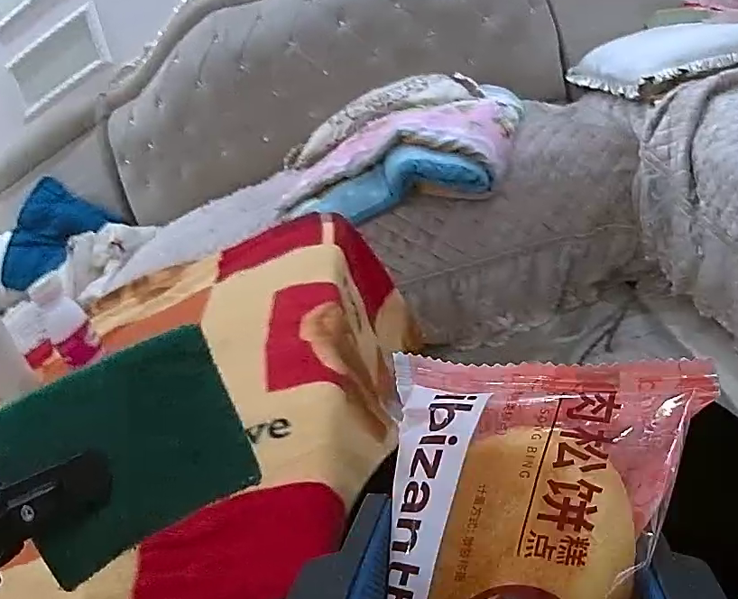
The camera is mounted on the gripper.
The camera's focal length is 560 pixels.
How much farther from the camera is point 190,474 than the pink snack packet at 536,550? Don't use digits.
One hundred eight millimetres
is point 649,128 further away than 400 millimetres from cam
Yes
